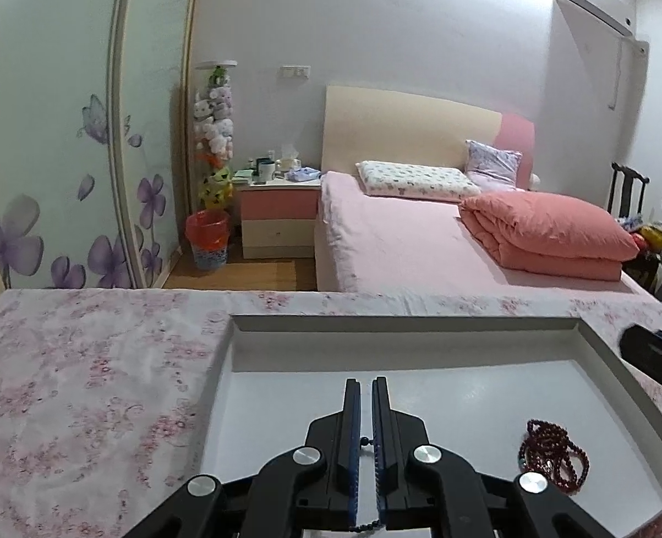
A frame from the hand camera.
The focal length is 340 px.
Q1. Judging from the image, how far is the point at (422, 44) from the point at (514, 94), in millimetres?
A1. 758

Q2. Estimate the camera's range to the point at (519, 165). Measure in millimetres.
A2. 2081

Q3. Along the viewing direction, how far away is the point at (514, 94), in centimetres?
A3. 194.8

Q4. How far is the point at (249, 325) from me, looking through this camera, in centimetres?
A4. 25.1

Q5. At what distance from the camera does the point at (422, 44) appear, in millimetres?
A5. 1799

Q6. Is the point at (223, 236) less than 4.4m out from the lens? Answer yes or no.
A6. Yes.

